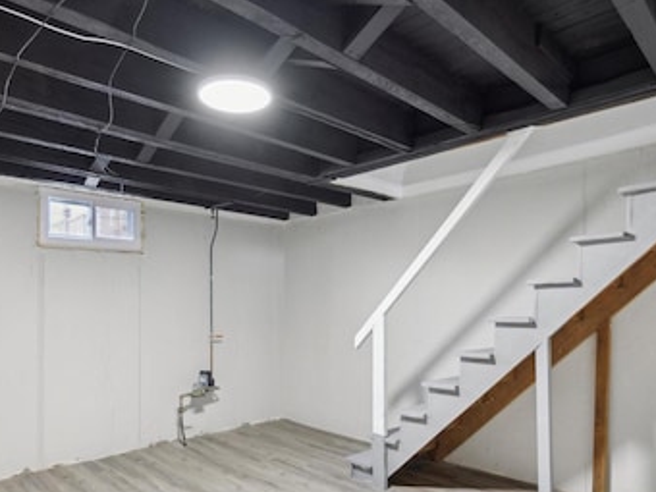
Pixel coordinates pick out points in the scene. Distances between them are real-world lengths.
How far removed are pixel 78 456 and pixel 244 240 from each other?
2589mm

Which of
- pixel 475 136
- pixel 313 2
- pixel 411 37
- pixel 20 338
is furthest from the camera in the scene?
pixel 20 338

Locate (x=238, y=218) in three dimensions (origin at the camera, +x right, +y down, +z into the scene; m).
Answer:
(-0.97, -0.25, 4.97)

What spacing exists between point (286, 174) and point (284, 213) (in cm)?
168

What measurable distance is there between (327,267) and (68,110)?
2938mm

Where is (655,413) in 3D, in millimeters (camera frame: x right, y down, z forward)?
(1980, 1050, 2918)

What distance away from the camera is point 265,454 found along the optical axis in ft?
12.8

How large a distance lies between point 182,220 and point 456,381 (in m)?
2.94

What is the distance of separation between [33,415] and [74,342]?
0.64 metres

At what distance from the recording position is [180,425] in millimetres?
4303

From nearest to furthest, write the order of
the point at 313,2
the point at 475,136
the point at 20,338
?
1. the point at 313,2
2. the point at 475,136
3. the point at 20,338

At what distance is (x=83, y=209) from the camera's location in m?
3.84

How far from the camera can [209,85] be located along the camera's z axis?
206 cm

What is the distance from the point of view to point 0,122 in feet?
8.51

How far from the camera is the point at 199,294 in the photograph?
462 centimetres

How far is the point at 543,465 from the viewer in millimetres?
2505

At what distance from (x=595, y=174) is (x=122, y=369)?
3969mm

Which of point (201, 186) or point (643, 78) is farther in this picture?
point (201, 186)

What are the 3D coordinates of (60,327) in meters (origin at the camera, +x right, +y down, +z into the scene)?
(-2.21, 0.68, 3.65)

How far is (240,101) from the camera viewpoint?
2.19 meters

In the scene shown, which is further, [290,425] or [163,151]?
[290,425]

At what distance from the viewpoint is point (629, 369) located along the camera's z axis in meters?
3.03

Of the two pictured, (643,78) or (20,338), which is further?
(20,338)
